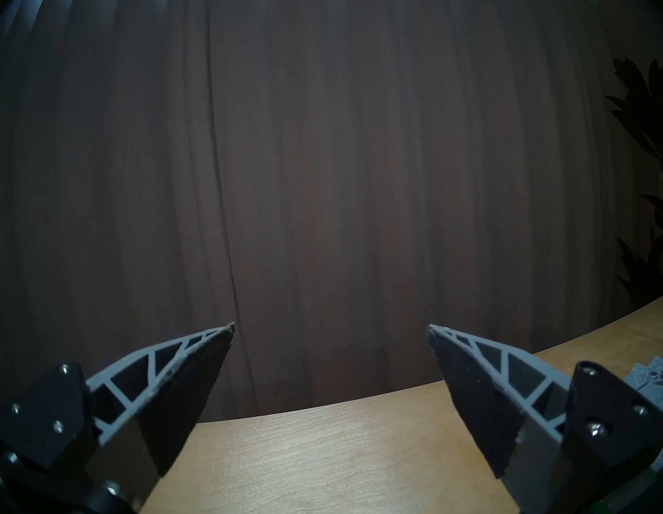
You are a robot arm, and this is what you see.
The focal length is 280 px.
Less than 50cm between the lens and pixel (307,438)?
yes
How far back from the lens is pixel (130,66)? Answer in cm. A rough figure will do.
71cm
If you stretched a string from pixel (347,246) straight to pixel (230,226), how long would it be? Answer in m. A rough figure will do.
0.36m
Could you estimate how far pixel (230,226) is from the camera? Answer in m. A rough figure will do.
0.81m
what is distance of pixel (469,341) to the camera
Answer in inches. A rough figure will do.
3in
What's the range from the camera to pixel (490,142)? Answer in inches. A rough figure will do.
35in
